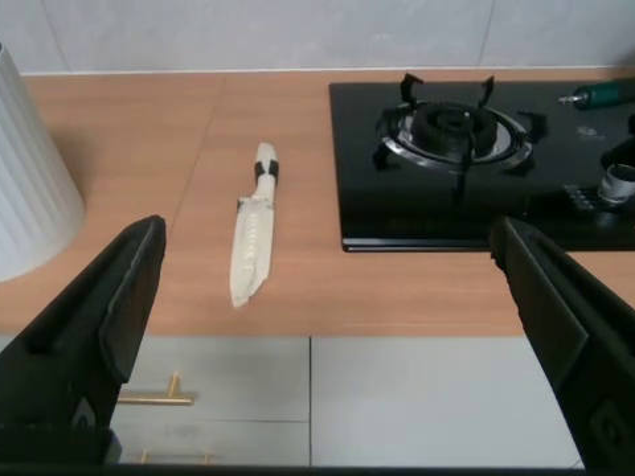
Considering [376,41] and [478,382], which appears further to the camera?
[376,41]

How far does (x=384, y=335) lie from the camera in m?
0.381

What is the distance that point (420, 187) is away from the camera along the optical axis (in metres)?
0.519

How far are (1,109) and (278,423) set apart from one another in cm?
46.5

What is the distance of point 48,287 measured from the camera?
1.336ft

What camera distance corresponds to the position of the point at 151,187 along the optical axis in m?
0.522

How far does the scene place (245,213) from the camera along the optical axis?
0.467 metres

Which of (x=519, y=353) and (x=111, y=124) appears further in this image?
(x=111, y=124)

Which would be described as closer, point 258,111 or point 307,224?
point 307,224

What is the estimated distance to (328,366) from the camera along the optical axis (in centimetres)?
43.7

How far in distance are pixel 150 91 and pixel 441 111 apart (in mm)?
472

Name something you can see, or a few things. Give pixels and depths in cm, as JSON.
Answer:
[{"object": "table", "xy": [142, 119], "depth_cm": 64.6}, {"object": "burner", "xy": [457, 128], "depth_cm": 58.6}, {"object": "black gas stove", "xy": [512, 172], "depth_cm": 54.2}]

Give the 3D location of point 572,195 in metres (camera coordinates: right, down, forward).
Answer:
(0.294, -0.050, 0.512)

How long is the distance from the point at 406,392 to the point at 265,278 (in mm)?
206

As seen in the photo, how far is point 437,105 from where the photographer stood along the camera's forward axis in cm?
63.3

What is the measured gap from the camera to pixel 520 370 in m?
0.452

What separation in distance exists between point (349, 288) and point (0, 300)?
1.086ft

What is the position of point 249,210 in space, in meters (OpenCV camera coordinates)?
(-0.075, -0.030, 0.470)
